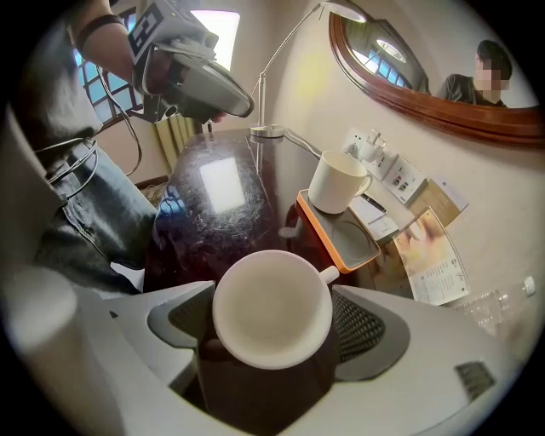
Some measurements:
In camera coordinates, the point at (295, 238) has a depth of 21.7 centimeters.
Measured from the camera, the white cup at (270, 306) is 10.0 centimeters away.
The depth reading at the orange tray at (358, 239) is 20.5 centimeters.
